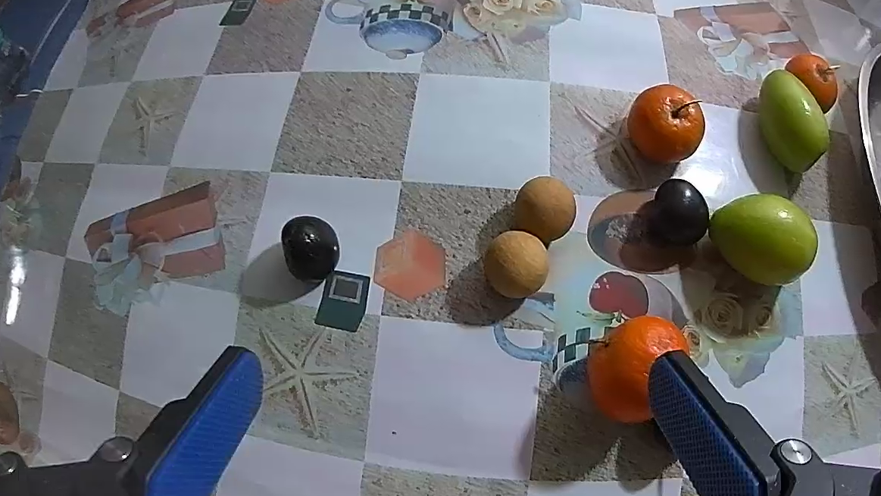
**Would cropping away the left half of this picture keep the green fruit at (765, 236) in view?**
yes

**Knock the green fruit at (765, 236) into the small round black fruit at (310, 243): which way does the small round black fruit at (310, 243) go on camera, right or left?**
left

